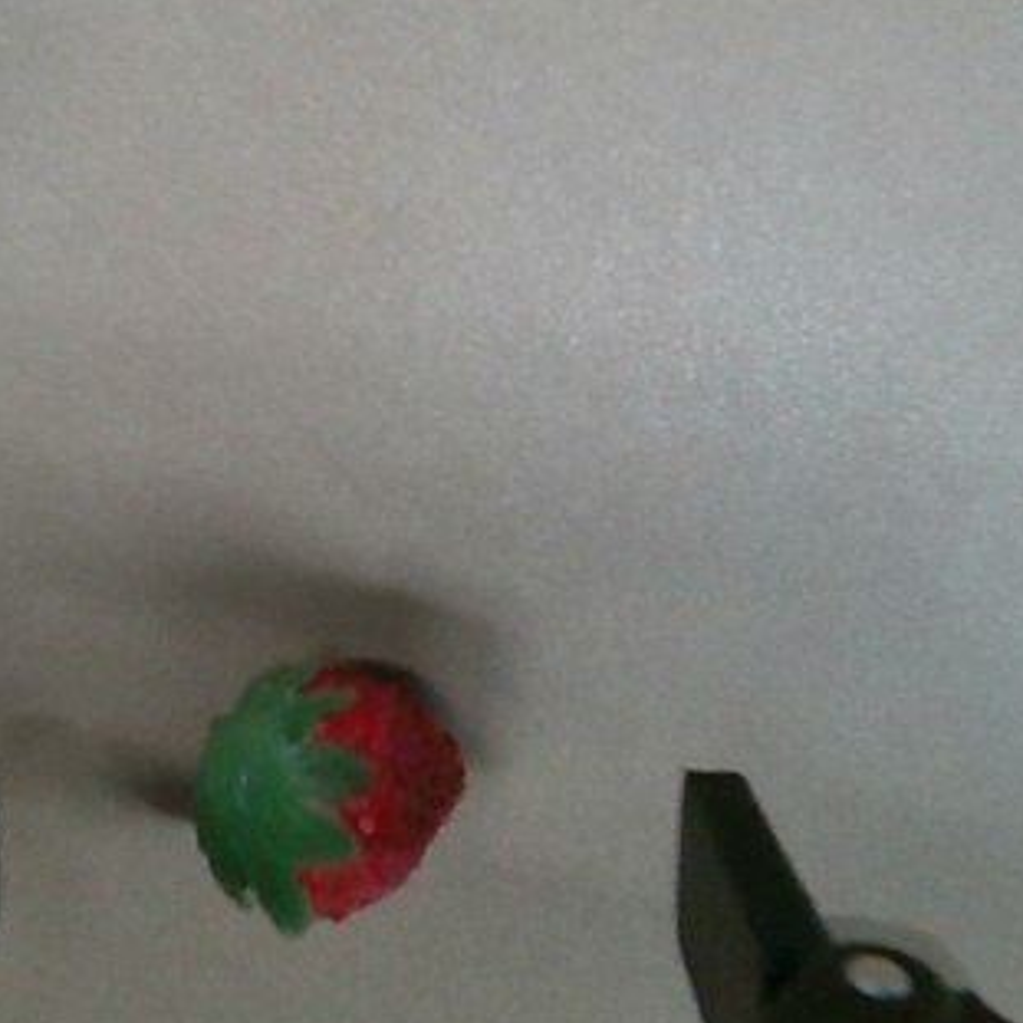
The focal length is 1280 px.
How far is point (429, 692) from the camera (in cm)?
17.0
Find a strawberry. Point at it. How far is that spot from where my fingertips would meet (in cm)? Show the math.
Where the fingertips would meet: at (338, 851), depth ≈ 16.4 cm
Strawberry: at (330, 781), depth ≈ 15.3 cm
Forward = object depth − fingertip depth = 15.3 − 16.4 = -1.1 cm
Right of the fingertips ≈ 0.0 cm
Down from the fingertips ≈ -1.3 cm
Distance = √(forward² + right² + down²) = √((-1.1)² + 0.0² + (-1.3)²) = 1.7 cm
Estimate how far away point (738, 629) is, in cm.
17.8
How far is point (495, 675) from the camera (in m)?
0.17
